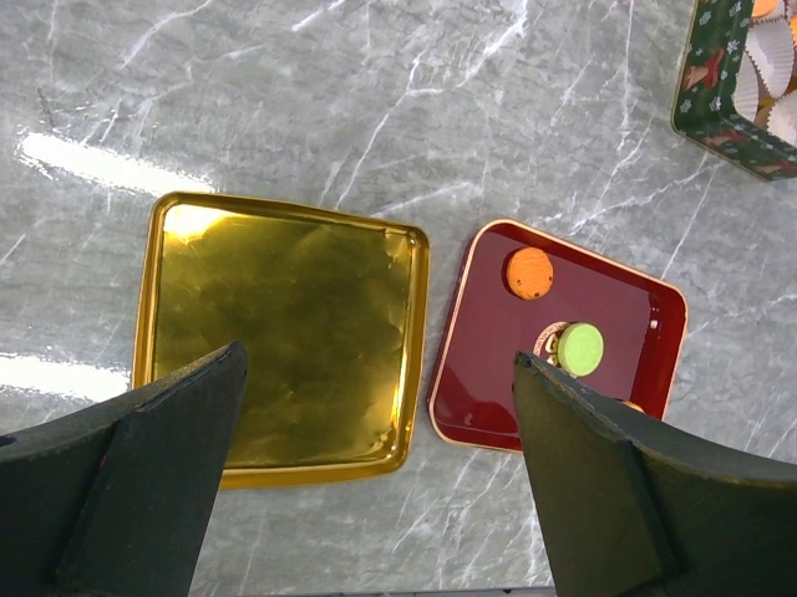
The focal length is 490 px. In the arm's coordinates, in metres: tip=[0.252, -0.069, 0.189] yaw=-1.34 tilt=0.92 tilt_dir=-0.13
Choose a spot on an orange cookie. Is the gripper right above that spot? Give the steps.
Orange cookie: pixel (529, 270)
Spot straight below the gripper: (271, 318)
Offset right in the picture ≈ 0.195 m
Offset up in the picture ≈ 0.034 m
Picture right, in the arm's axes = (cos(yaw), sin(yaw)) = (cos(-1.34), sin(-1.34)) = (0.229, -0.973)
Picture up, in the arm's axes = (-sin(yaw), cos(yaw)) = (0.973, 0.229)
Move = offset right · picture right + offset up · picture up = 0.195 · (0.229, -0.973) + 0.034 · (0.973, 0.229) = (0.078, -0.182) m
Goal = tip + move = (0.252, -0.069) + (0.078, -0.182) = (0.330, -0.251) m
Distance to move = √(0.078² + (-0.182)²) = 0.198 m
Lined up (within 0.02 m)? 0.198 ≥ 0.02, so no
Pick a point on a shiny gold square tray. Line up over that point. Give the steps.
Shiny gold square tray: pixel (319, 289)
Spot straight below the gripper: (271, 318)
Offset right in the picture ≈ 0.031 m
Offset up in the picture ≈ 0.019 m
Picture right, in the arm's axes = (cos(yaw), sin(yaw)) = (cos(-1.34), sin(-1.34)) = (0.229, -0.973)
Picture up, in the arm's axes = (-sin(yaw), cos(yaw)) = (0.973, 0.229)
Move = offset right · picture right + offset up · picture up = 0.031 · (0.229, -0.973) + 0.019 · (0.973, 0.229) = (0.026, -0.026) m
Goal = tip + move = (0.252, -0.069) + (0.026, -0.026) = (0.278, -0.095) m
Distance to move = √(0.026² + (-0.026)²) = 0.037 m
Lined up before the move (within 0.02 m)? 0.037 ≥ 0.02, so no
